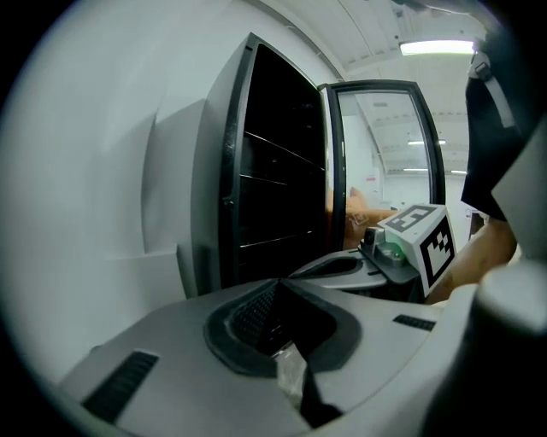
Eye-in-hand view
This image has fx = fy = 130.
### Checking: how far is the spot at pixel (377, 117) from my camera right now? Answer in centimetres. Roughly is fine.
Close to 209 cm.

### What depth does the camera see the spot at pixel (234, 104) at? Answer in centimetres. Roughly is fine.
The camera is 19 cm from the spot at pixel (234, 104).

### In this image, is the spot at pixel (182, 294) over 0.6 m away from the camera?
no

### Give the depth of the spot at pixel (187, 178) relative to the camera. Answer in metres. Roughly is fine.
I'd say 0.43 m.

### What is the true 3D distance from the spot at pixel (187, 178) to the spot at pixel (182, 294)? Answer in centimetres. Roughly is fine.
I get 44 cm.

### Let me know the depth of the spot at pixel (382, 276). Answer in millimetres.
I'd say 104 mm.

